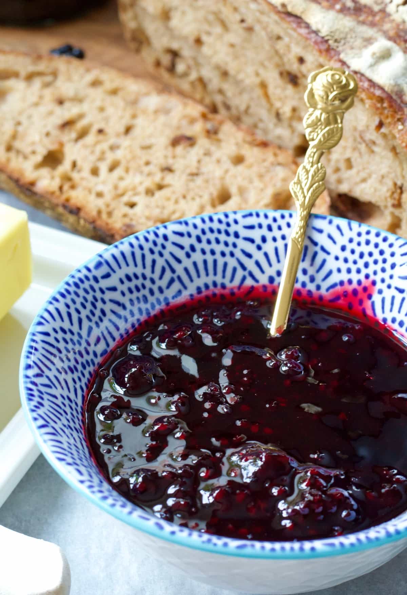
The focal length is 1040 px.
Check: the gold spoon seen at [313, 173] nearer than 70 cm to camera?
Yes
